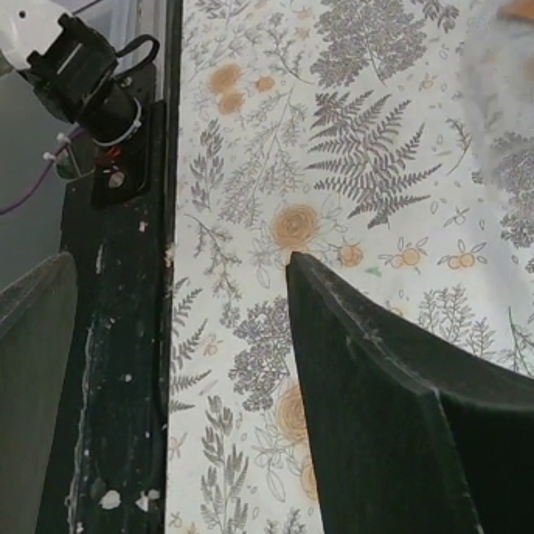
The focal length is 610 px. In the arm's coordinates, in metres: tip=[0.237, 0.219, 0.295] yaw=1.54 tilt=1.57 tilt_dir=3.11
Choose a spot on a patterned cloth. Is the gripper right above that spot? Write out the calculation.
Patterned cloth: at (326, 137)
Going straight down, the gripper lands at: (438, 506)
Gap right in the picture: about -0.020 m
Gap up in the picture: about 0.290 m
Picture right, in the arm's axes = (cos(yaw), sin(yaw)) = (cos(1.54), sin(1.54)) = (0.031, 1.000)
Picture up, in the arm's axes = (-sin(yaw), cos(yaw)) = (-1.000, 0.031)
Move = gap right * picture right + gap up * picture up = -0.020 * (0.031, 1.000) + 0.290 * (-1.000, 0.031) = (-0.291, -0.011) m
New position = tip + move = (0.237, 0.219) + (-0.291, -0.011) = (-0.054, 0.208) m
Length of the move = sqrt((-0.291)^2 + (-0.011)^2) = 0.291 m
Lined up (within 0.02 m)? 0.291 >= 0.02, so no
